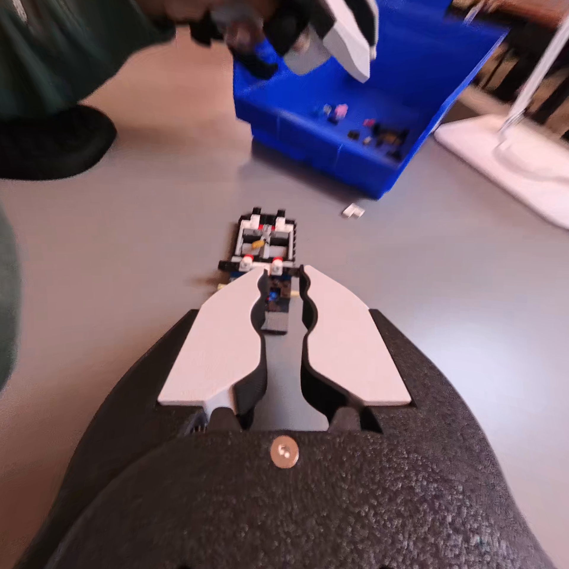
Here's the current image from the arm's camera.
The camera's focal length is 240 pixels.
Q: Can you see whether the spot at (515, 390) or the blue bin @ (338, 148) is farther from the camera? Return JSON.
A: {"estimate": "blue bin @ (338, 148)"}
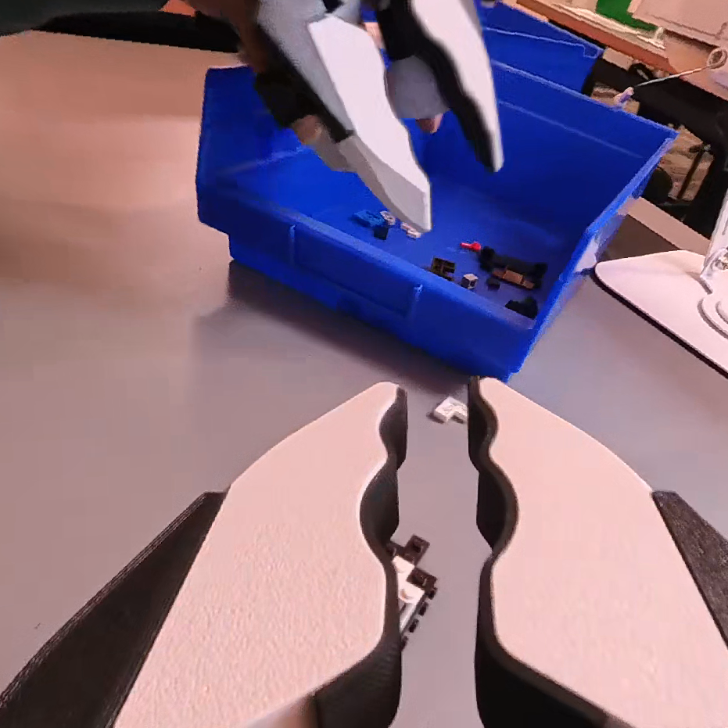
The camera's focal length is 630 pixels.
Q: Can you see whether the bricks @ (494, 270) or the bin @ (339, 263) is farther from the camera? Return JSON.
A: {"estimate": "bricks"}
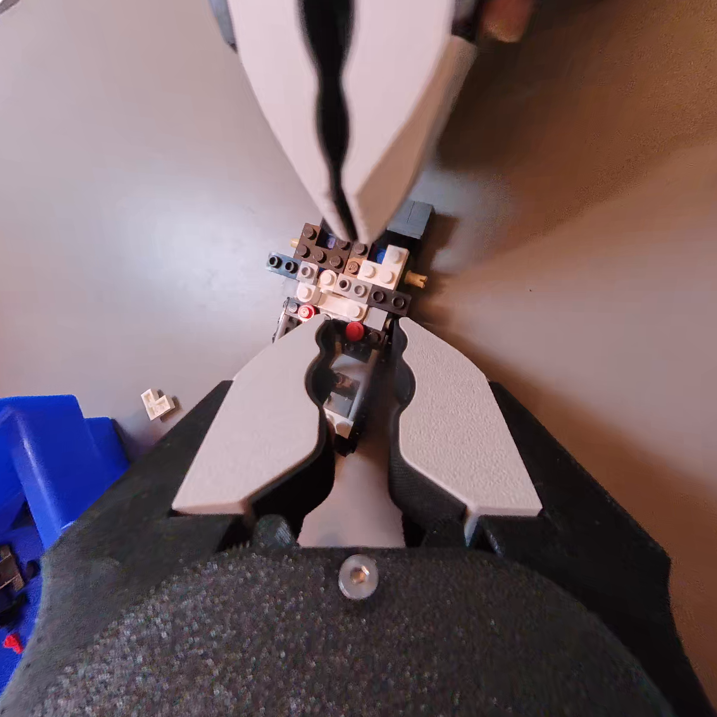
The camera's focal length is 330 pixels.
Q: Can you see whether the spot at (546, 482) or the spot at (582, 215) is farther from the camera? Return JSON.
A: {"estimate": "spot at (582, 215)"}
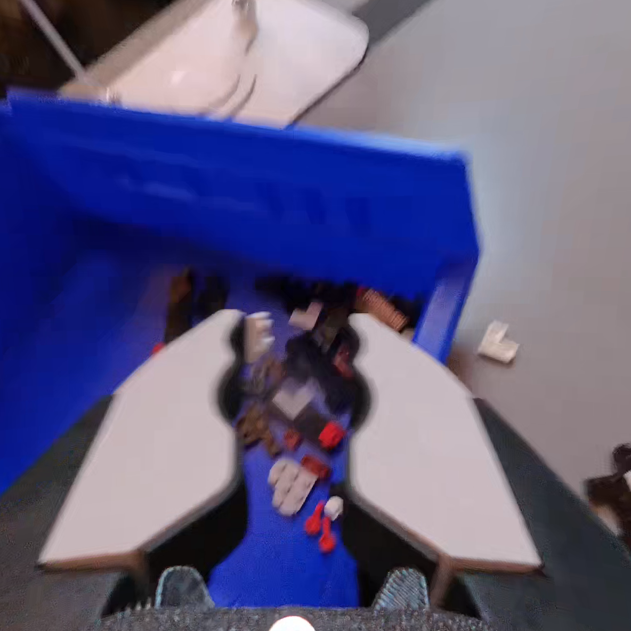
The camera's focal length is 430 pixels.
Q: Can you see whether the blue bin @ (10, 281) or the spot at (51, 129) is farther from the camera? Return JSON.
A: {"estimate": "blue bin @ (10, 281)"}
